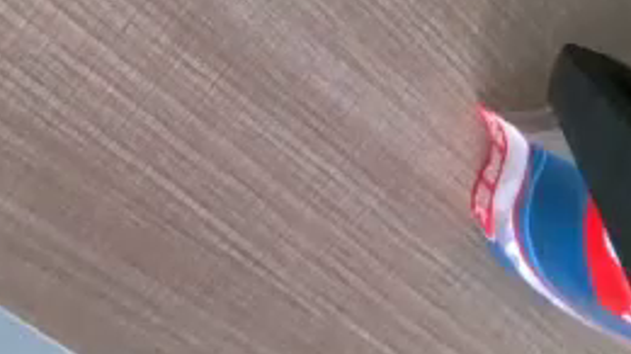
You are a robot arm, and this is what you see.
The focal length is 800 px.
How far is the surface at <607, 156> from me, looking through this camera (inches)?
4.7 inches
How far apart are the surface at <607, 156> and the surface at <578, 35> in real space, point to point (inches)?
6.4 inches
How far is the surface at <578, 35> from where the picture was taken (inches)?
10.6 inches
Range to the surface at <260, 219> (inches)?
10.2 inches
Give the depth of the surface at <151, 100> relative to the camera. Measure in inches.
9.3 inches
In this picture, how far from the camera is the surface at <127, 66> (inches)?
9.0 inches
